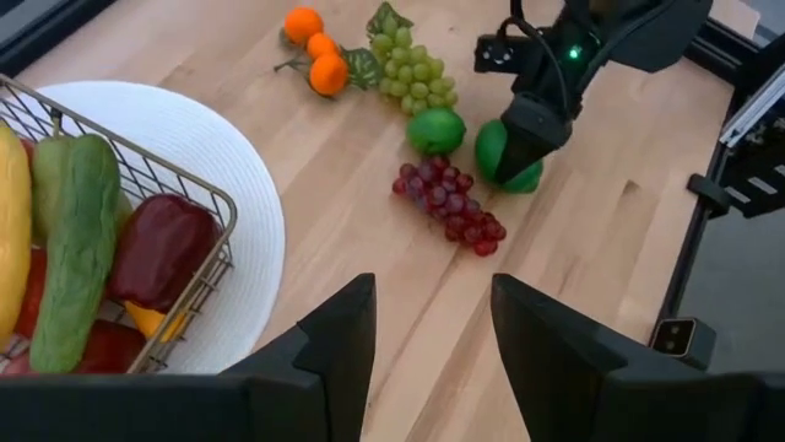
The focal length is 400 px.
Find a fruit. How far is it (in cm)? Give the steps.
Position in the image: (434, 128)
Edges: (407, 131), (465, 131)
Size in pixels = 465 - 407 = 58 px
True size: about 6.2 cm
Depth = focal length * true size / size in pixels = 400 * 6.2 / 58 = 42.8 cm
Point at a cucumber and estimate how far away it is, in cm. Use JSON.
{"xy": [82, 238], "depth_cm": 25.7}
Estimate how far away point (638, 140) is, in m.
0.52
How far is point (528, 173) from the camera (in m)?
0.42
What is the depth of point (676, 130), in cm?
53.7
